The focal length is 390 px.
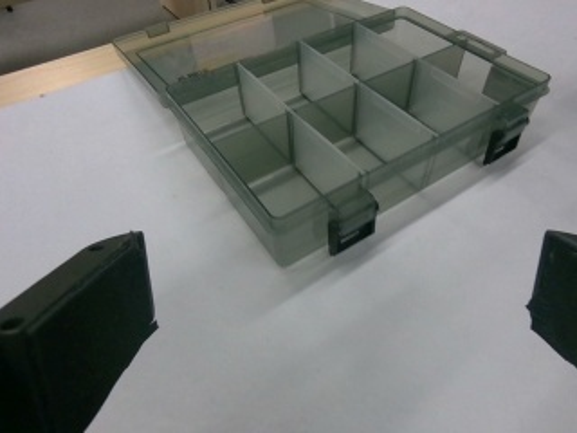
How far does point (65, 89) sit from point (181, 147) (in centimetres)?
12.9

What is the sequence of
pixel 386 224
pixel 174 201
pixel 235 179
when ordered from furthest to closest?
pixel 174 201
pixel 386 224
pixel 235 179

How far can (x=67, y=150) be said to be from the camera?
270mm

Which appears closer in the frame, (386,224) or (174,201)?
(386,224)

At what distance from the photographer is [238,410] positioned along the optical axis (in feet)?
0.518

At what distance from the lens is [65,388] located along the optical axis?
0.063 meters

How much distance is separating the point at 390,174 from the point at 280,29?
0.245 m

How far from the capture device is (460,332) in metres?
0.173

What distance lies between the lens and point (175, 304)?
191mm

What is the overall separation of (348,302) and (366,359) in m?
0.028

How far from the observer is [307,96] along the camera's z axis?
0.290 m

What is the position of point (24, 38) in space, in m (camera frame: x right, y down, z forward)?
(-1.222, -0.824, 1.869)

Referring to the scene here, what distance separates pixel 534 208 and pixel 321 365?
0.153 metres

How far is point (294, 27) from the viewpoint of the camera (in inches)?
14.63

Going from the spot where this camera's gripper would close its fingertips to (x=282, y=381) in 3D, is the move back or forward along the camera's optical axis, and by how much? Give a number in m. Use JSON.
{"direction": "forward", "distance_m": 0.051}

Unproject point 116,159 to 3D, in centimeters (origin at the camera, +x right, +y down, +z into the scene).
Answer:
(-11.2, -3.7, 26.1)

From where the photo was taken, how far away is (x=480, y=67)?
0.840 feet

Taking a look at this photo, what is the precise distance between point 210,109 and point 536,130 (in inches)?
8.86

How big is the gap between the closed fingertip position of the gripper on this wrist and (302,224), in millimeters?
62

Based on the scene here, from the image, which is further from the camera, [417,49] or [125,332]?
[417,49]

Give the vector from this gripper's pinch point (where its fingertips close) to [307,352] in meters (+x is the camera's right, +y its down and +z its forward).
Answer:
(-0.007, 0.052, 0.059)

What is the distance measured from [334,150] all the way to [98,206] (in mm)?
144

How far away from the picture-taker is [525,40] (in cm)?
34.4

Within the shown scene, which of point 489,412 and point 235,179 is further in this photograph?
point 235,179

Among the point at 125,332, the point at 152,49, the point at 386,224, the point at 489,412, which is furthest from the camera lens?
the point at 152,49

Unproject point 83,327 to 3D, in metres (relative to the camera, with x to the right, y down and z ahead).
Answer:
(-0.034, 0.019, 0.068)

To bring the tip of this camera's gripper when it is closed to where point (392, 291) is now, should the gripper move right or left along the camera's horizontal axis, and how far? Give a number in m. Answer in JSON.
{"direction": "right", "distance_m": 0.035}
